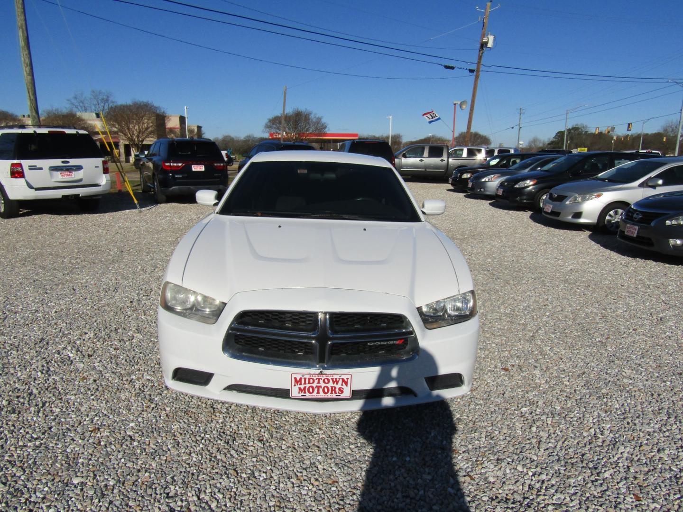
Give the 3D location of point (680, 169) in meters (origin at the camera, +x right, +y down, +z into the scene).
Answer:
(6.46, -1.66, 8.91)

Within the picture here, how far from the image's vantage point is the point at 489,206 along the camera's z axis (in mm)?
13445

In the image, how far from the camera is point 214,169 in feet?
39.3

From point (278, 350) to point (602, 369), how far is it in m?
2.66

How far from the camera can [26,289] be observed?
5.24 m

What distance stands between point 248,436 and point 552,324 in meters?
3.19

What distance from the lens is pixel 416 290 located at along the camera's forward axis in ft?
8.43

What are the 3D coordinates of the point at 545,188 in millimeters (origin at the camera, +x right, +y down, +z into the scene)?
(5148, -1696, 11828)

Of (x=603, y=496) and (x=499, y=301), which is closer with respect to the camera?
(x=603, y=496)

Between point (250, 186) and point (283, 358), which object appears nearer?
point (283, 358)

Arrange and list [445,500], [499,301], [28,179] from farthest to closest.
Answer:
[28,179], [499,301], [445,500]

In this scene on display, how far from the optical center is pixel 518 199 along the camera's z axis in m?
12.0

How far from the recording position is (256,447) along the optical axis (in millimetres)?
2611

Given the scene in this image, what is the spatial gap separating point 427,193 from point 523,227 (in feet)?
23.1

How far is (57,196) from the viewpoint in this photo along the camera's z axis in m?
9.55

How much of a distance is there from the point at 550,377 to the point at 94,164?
32.2 feet

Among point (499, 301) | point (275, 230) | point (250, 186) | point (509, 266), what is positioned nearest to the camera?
point (275, 230)

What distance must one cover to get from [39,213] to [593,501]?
11675 mm

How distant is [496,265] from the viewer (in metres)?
6.77

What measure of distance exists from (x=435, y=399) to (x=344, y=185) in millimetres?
2084

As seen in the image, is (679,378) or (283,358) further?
(679,378)

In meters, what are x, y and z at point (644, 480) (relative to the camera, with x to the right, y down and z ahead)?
(1.55, 1.15, 2.39)

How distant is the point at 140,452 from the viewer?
2527 millimetres
